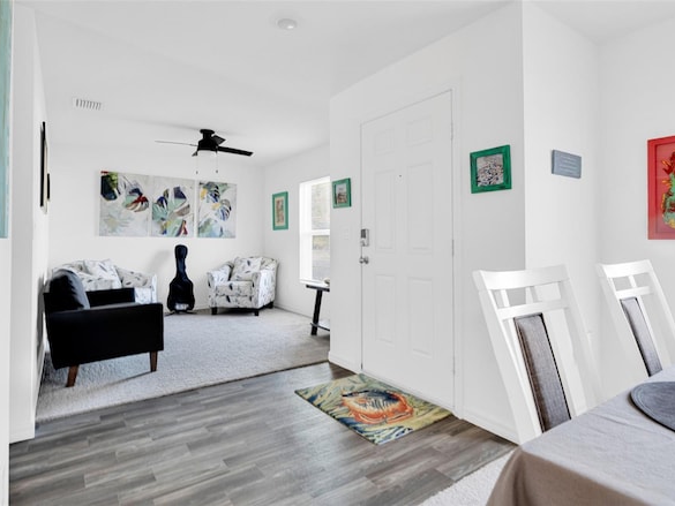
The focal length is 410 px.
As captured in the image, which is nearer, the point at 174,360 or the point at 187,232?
the point at 174,360

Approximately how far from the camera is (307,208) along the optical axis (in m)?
6.00

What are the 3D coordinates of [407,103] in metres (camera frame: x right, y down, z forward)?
(0.48, -1.01, 2.75)

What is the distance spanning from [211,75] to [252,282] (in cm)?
329

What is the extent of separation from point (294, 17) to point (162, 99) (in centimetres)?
190

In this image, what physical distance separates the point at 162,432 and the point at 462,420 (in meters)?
1.72

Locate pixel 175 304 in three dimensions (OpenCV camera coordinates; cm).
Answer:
(-230, 74, 590)

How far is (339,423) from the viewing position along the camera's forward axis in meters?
2.39

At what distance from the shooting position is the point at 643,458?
25.0 inches

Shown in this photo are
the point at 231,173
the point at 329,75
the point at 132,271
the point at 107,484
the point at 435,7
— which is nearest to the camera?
the point at 107,484

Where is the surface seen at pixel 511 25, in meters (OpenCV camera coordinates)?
(0.93, -1.21, 2.15)

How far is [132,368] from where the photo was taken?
11.3ft

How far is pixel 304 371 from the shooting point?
333 centimetres

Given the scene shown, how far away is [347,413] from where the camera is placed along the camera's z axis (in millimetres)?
2515

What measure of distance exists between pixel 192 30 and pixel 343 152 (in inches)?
54.1

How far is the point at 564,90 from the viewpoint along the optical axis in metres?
2.34

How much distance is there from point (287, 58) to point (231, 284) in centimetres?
372

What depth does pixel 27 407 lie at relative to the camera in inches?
88.9

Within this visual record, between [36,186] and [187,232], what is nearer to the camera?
[36,186]

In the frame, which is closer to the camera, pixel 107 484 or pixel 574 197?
pixel 107 484

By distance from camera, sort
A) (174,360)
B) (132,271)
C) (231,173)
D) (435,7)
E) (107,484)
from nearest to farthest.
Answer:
(107,484)
(435,7)
(174,360)
(132,271)
(231,173)

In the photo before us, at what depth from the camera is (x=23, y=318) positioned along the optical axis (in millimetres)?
2308

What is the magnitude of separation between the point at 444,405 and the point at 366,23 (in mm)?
2360
